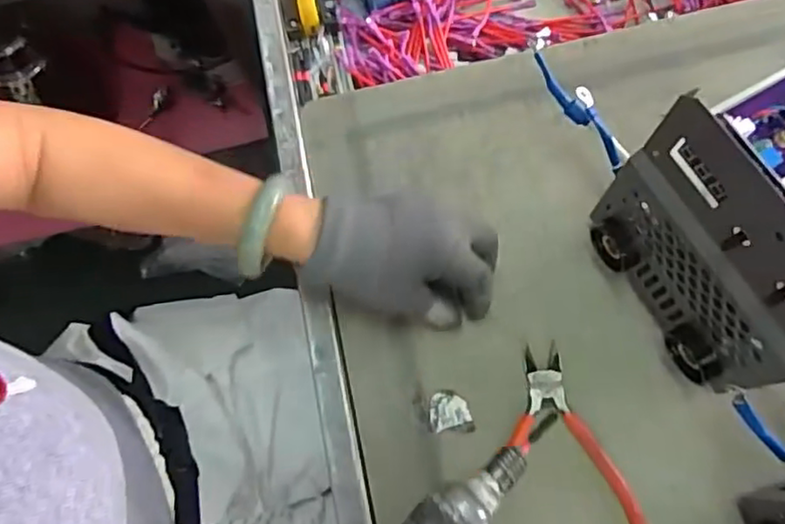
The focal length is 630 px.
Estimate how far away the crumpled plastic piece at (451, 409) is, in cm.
44.9
